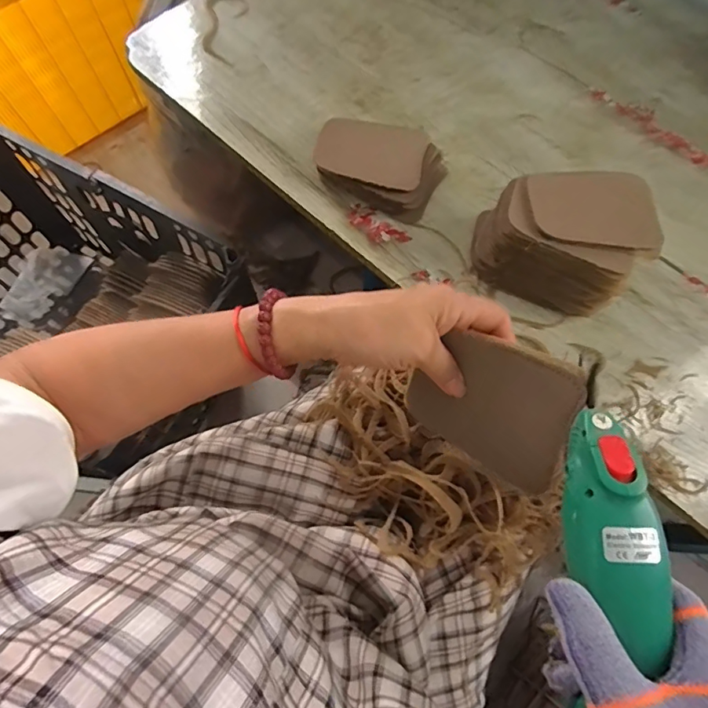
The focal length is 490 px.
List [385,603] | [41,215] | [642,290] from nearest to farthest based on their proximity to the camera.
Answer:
[385,603] → [642,290] → [41,215]

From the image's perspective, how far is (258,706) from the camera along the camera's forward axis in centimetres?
18.7

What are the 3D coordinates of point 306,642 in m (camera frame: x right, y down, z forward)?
(-0.024, 0.148, 0.250)

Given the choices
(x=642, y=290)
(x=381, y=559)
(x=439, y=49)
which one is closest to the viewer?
(x=381, y=559)

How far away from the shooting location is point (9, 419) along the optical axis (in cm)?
23.1

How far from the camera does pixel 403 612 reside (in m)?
0.371

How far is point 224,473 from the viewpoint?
1.424ft

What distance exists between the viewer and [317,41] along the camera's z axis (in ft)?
2.061

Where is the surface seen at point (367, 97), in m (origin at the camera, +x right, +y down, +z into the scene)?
(0.017, -0.314, 0.596)

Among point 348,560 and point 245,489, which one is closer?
point 348,560

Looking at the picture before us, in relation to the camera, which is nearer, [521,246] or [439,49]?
[521,246]

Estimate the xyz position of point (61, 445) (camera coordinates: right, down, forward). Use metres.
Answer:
(-0.154, 0.048, 0.255)

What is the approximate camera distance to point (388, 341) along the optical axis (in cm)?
29.1

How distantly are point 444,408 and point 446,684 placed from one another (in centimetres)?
24.7

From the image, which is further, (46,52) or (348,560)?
(46,52)

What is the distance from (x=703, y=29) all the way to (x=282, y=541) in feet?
2.740

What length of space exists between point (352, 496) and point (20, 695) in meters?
0.327

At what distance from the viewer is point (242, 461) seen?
43.2 centimetres

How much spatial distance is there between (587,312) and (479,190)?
18.1 cm

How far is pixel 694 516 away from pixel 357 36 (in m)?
0.666

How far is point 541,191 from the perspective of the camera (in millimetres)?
448

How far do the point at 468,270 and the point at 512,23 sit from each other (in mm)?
393

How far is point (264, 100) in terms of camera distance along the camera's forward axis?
587 millimetres
